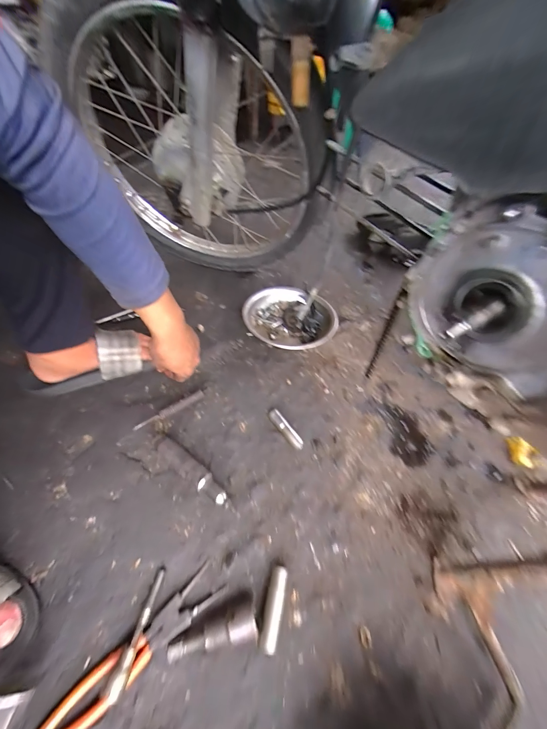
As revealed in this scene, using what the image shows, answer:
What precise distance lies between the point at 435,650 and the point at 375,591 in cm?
7.8

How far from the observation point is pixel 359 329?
2.139 feet

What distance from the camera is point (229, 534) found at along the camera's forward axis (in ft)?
1.313

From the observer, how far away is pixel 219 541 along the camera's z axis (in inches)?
15.57

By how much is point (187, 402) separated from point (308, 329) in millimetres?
307

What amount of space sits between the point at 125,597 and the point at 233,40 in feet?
2.424

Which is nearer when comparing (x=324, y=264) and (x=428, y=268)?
(x=428, y=268)

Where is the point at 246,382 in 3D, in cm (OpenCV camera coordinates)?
(-5.4, 3.6, 55.8)

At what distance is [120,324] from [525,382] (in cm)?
74.6

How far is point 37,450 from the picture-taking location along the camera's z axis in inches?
18.90

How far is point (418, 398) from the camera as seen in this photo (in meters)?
0.540

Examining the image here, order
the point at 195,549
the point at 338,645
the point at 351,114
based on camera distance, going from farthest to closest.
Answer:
the point at 195,549 → the point at 338,645 → the point at 351,114

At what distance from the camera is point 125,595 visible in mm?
358

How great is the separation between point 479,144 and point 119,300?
36.9cm

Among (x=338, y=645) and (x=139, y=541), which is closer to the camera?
(x=338, y=645)

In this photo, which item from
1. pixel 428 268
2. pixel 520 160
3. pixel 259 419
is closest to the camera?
pixel 520 160

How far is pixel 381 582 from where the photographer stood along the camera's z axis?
1.207ft

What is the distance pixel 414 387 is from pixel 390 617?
363 millimetres

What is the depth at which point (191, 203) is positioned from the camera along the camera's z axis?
0.539 m

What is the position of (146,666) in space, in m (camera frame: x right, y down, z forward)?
(-0.145, 0.345, 0.320)

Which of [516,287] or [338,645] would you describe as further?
[338,645]

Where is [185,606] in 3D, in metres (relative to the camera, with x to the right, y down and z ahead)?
(-0.109, 0.301, 0.347)

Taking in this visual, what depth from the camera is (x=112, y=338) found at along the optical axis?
549mm
